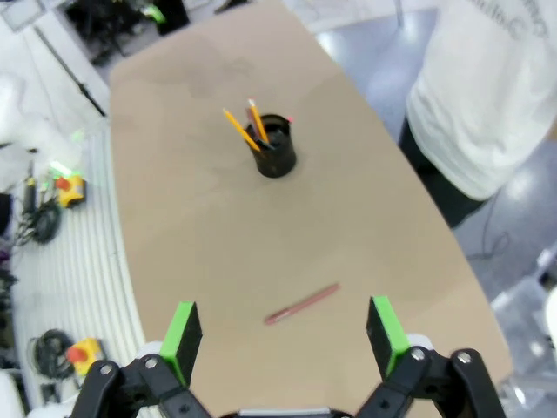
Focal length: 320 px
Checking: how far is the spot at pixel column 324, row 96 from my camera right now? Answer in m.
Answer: It's roughly 0.675 meters from the lens.
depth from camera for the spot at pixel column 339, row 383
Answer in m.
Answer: 0.459 meters, roughly.
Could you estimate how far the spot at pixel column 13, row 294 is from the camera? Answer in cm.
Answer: Somewhere near 77.9 centimeters.
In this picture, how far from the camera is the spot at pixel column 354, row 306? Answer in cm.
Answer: Looks like 50.3 centimeters.
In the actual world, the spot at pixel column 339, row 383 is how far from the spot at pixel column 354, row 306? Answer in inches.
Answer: Estimated: 5.2 inches.
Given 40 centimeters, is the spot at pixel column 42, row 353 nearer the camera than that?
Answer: no
